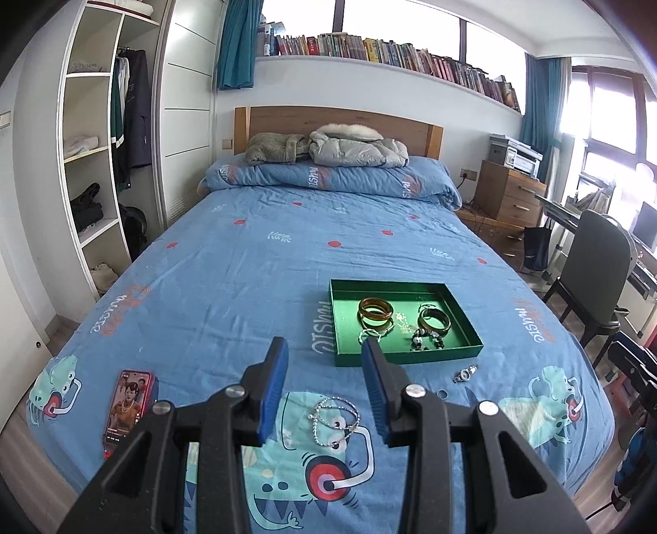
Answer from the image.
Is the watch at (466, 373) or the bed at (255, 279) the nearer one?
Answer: The watch
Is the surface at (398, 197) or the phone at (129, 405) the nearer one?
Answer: The phone at (129, 405)
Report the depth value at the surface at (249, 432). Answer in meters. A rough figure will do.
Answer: Approx. 0.06 m
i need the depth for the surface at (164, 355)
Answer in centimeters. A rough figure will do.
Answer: Approx. 39 cm
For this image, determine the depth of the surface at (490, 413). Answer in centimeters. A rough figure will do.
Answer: Approx. 6 cm
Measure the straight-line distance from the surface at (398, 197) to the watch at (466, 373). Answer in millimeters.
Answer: Approx. 1198 mm
